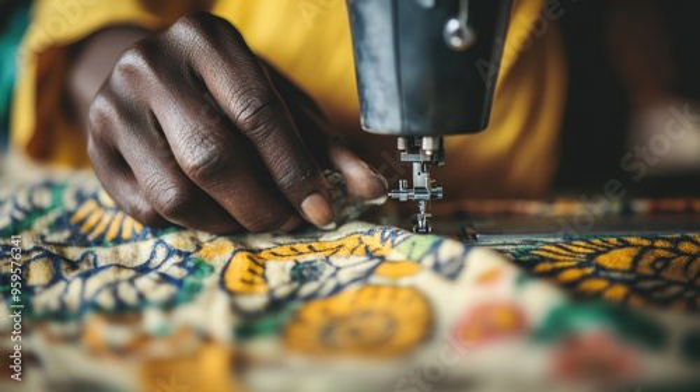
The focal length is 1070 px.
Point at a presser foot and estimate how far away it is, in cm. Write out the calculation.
Pixel: (422, 177)
Opposite edges: (419, 233), (422, 137)
Apparent size = √((422 - 419)² + (233 - 137)²) = 96 px
Actual size ≈ 4.0 cm
Distance from the camera = focal length × actual size / apparent size = 1070 × 4.0 / 96 = 44.6 cm
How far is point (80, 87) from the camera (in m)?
0.605
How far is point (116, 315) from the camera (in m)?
0.393
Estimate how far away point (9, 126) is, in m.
0.653
